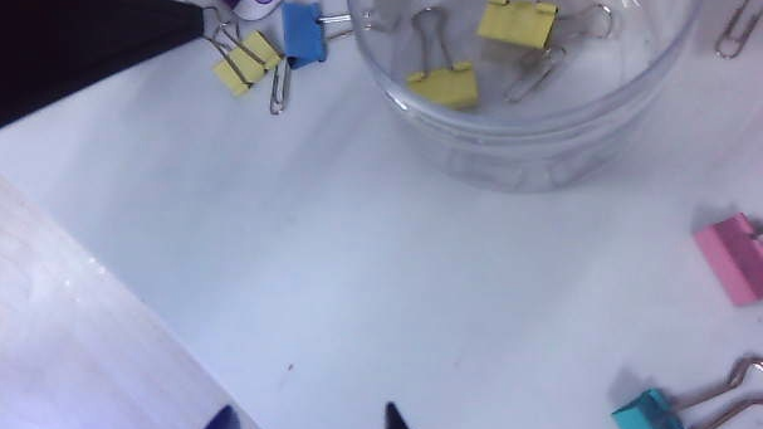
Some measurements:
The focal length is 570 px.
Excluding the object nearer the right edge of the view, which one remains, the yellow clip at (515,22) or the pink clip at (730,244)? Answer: the yellow clip
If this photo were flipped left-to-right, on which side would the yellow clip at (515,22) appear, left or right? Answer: left
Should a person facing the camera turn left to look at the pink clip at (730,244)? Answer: yes
